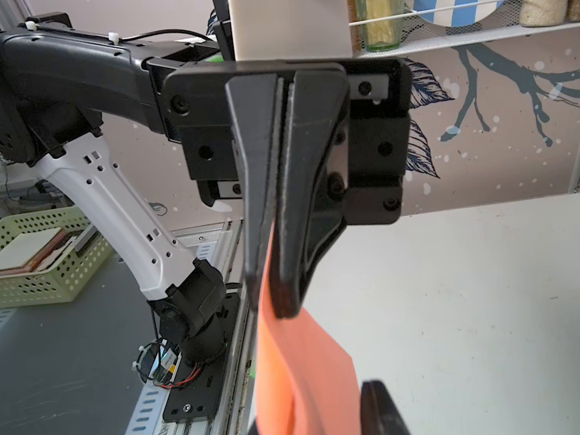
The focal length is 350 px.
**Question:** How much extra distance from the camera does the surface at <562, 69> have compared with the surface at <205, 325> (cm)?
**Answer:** About 9.9 cm

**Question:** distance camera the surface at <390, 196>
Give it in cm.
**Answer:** About 15.6 cm

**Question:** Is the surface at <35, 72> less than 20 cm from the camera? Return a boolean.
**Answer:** False

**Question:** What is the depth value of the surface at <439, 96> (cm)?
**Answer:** About 64.5 cm

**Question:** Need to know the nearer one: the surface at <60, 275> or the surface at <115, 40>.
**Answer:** The surface at <115, 40>

